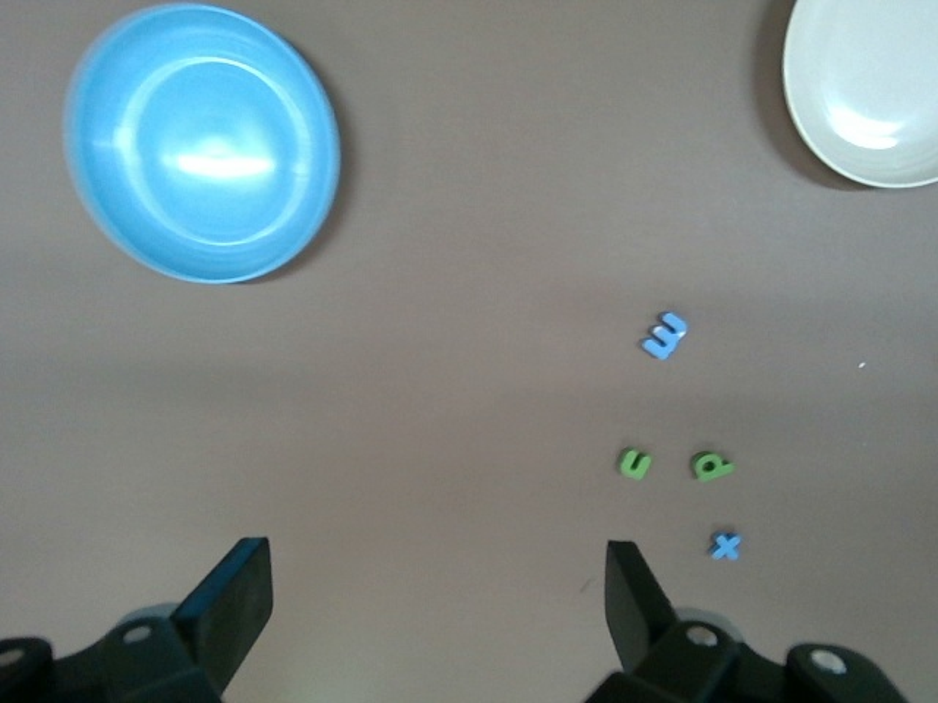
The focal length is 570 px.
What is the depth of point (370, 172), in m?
0.451
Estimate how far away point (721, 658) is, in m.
0.098
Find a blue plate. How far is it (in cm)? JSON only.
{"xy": [202, 141], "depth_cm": 44.0}
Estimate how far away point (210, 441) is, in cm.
49.9
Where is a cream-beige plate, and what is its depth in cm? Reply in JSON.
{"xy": [863, 88], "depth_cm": 43.2}
